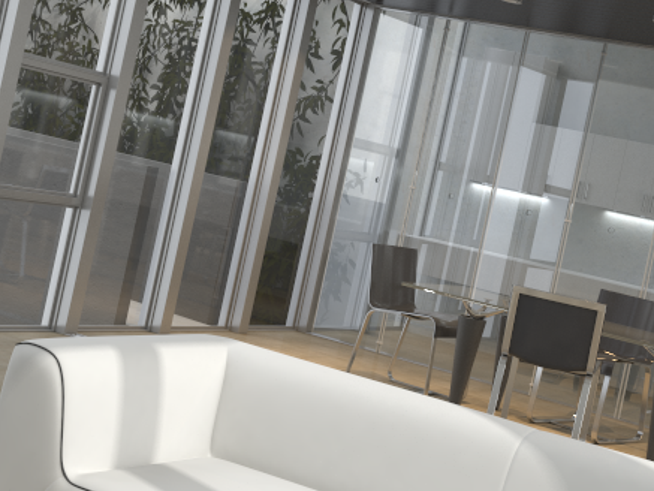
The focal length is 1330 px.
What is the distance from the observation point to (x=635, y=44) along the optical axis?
946 cm

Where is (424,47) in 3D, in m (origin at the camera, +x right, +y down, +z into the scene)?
(0.76, -1.56, 10.38)

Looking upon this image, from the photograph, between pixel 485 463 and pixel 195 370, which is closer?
pixel 485 463

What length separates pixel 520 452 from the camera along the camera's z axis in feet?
12.7

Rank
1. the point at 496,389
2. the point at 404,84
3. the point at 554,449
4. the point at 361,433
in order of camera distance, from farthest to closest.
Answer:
the point at 404,84 → the point at 496,389 → the point at 361,433 → the point at 554,449

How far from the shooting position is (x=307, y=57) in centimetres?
1020

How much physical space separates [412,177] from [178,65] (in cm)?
224

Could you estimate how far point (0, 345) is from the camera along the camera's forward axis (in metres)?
7.71

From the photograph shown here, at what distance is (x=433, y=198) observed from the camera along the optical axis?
1027cm

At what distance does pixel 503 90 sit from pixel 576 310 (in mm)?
3130

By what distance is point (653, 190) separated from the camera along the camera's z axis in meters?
9.37

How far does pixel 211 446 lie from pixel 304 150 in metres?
6.21

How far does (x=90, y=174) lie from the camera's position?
8.44 metres

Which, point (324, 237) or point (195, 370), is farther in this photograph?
point (324, 237)

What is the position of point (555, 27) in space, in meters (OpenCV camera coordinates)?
(1.67, -1.60, 9.56)

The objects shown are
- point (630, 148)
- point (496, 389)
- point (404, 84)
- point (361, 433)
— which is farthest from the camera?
point (404, 84)

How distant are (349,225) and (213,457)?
637 cm

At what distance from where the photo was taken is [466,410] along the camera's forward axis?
4087mm

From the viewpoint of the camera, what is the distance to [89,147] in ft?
27.6

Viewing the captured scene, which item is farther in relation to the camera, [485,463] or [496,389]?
[496,389]

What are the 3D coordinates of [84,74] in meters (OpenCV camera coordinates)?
(-1.45, -1.04, 8.23)

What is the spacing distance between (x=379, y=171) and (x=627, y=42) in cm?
225

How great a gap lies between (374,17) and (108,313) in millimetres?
3372
